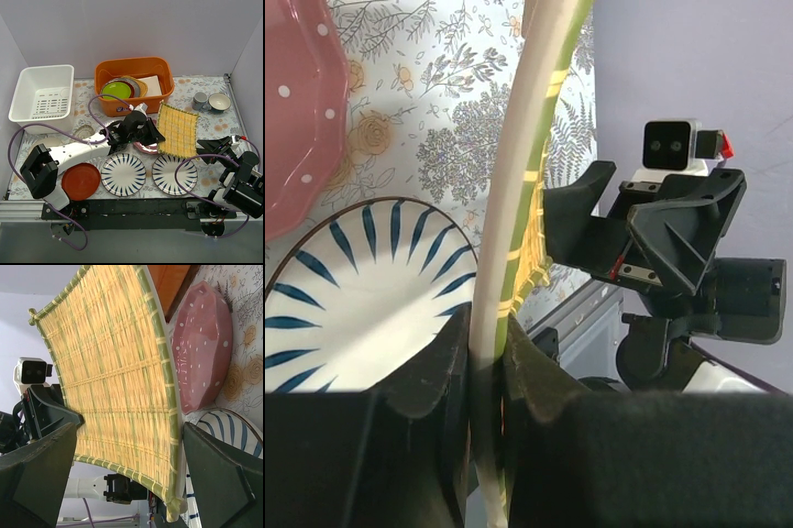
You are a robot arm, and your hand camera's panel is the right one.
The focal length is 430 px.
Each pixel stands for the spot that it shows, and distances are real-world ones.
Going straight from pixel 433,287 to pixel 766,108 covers 40.8 cm.
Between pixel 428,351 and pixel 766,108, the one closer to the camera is pixel 428,351.
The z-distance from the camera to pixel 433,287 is 35.1 cm.
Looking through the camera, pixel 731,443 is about 3.3 cm away.
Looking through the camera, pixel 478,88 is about 36.9 cm away.
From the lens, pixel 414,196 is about 33.0 cm away.
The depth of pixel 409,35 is 30.4 cm.
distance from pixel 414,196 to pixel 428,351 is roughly 24.8 cm
